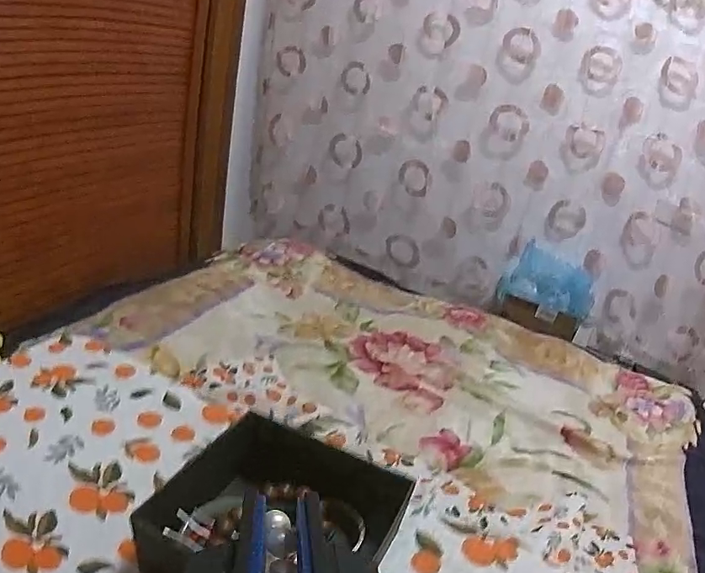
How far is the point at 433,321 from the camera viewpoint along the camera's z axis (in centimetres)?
139.1

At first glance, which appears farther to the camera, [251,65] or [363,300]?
[251,65]

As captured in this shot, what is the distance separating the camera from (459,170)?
2.058 metres

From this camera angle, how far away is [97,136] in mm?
1037

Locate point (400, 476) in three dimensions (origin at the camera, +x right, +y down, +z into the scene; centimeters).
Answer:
(3.2, 11.9, 31.5)

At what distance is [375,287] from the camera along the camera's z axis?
151.4cm

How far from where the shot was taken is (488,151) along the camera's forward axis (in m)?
1.993

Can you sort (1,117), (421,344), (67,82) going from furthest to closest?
(421,344) → (67,82) → (1,117)

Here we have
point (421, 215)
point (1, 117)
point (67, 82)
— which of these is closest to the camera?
point (1, 117)

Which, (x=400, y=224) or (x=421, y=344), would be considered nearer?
(x=421, y=344)

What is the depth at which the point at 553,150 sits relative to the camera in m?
1.894

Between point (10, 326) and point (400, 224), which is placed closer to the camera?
point (10, 326)

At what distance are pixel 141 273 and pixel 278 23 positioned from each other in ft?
4.779

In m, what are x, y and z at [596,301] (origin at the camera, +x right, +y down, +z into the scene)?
(0.994, 0.024, 1.956)

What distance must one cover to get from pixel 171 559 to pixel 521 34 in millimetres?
2094

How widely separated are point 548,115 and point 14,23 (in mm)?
1778

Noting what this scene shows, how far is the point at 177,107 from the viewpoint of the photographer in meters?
1.253

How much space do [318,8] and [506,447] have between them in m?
1.943

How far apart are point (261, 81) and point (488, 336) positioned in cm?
160.6

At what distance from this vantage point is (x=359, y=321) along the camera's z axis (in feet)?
4.381

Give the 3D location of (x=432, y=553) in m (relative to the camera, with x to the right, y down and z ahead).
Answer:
(0.061, 0.182, 0.326)

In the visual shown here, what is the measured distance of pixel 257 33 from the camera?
2.173 m

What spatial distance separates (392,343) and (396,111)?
120.9cm
